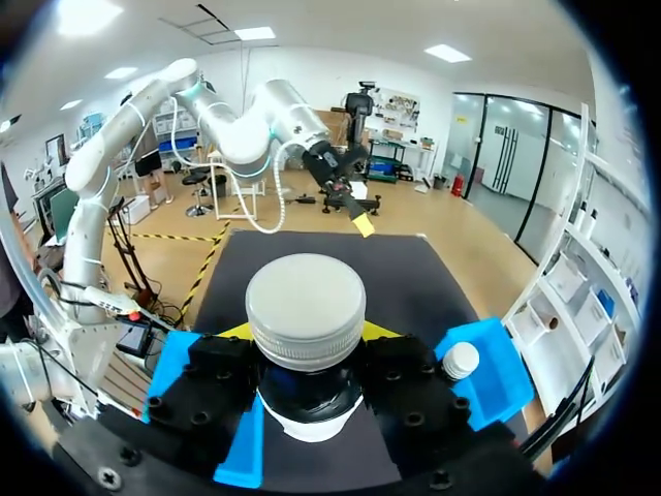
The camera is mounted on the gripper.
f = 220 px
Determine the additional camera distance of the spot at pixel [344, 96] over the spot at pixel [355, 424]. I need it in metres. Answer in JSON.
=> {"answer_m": 3.1}
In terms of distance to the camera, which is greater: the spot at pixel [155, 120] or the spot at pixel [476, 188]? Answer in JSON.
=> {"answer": "spot at pixel [476, 188]"}
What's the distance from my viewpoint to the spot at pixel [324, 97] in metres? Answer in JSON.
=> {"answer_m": 3.4}
